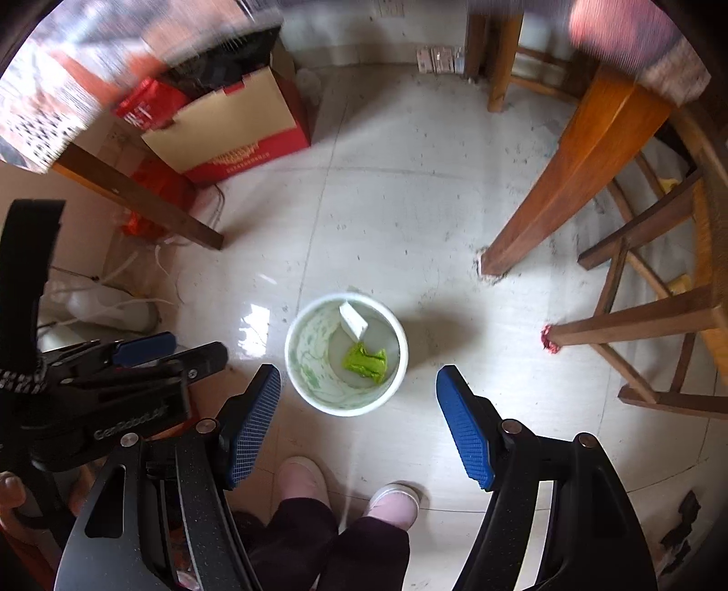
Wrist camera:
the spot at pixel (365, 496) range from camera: 20 inches
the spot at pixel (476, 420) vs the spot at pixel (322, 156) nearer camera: the spot at pixel (476, 420)
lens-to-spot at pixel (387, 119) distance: 25 inches
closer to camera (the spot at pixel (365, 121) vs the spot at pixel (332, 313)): the spot at pixel (332, 313)
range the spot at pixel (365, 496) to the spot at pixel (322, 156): 32 inches
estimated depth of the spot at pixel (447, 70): 25 inches
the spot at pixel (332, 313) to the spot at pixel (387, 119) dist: 22 inches
